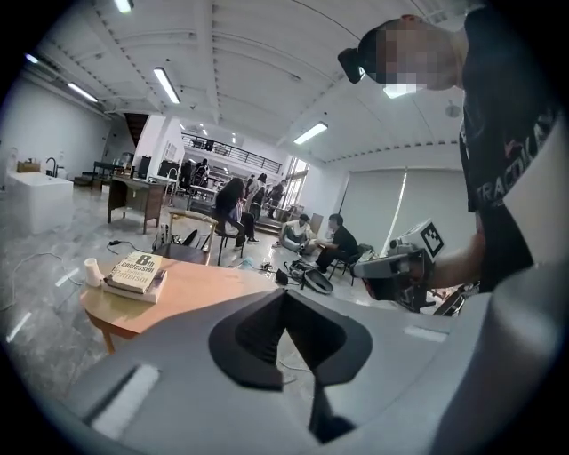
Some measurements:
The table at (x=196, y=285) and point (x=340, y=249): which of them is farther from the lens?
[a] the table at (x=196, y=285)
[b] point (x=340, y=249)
[b]
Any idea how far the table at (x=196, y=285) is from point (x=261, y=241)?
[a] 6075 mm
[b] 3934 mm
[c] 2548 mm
[c]
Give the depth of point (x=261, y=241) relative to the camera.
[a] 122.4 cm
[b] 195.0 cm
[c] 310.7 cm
[c]
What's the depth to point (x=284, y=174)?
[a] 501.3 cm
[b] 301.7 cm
[a]
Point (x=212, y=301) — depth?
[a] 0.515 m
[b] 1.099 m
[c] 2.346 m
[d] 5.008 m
[a]
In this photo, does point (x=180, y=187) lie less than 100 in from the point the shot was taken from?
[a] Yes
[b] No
[b]
